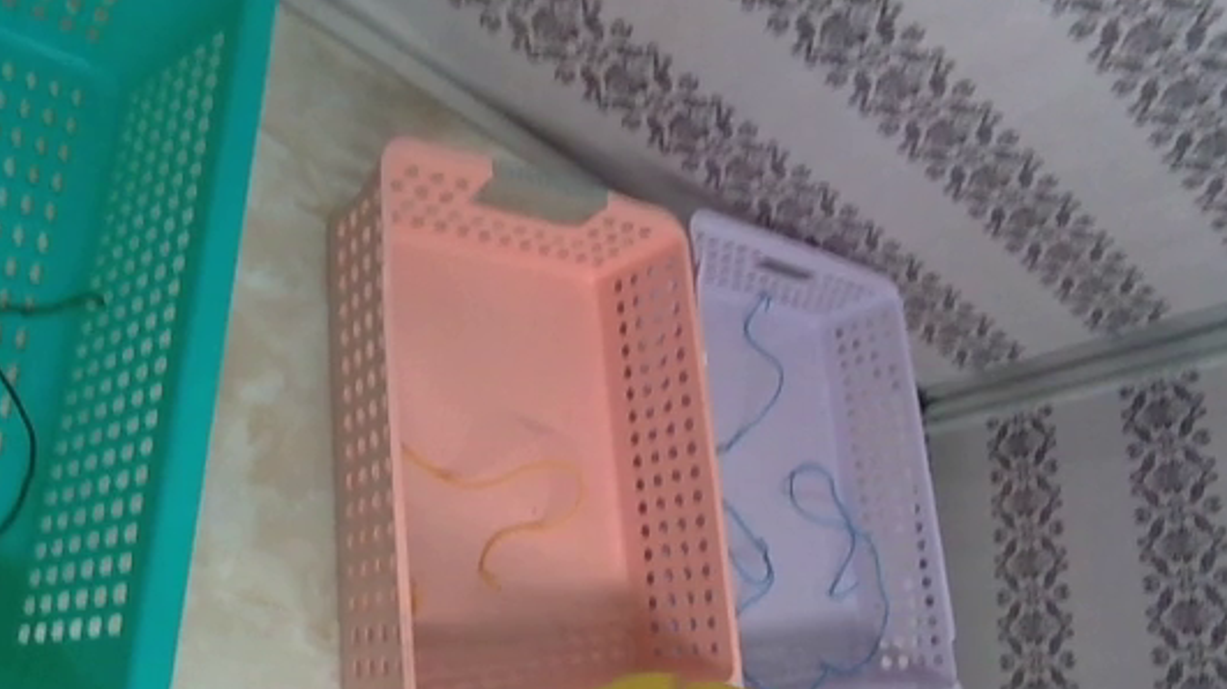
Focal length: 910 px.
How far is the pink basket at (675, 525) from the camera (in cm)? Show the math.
Actual span ≈ 21.6 cm
Edges: (336, 458), (708, 414)
Span in the image = √((708 - 336)² + (458 - 414)²) = 375 px
Distance = focal length · actual span / span in the image = 910 · 21.6 / 375 = 52.4 cm
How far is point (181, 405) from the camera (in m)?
0.325
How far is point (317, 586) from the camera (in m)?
0.448
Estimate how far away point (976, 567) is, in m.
0.880
